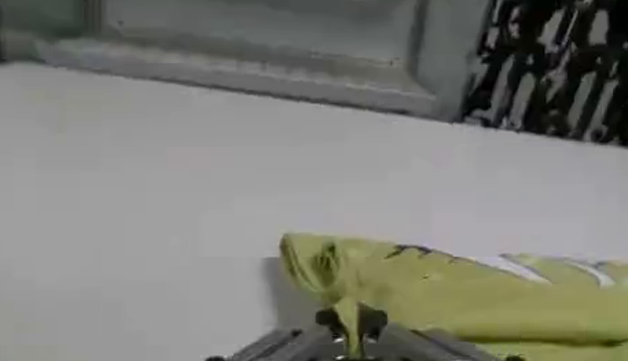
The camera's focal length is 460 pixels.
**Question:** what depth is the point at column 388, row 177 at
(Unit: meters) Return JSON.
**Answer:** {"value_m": 0.416}

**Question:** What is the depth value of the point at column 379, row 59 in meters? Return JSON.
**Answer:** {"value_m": 1.386}

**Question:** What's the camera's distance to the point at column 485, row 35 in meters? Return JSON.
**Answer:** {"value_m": 0.923}

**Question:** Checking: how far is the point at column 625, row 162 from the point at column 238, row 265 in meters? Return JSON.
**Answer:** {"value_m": 0.560}

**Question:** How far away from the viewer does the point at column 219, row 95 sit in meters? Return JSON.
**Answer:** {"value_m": 0.583}

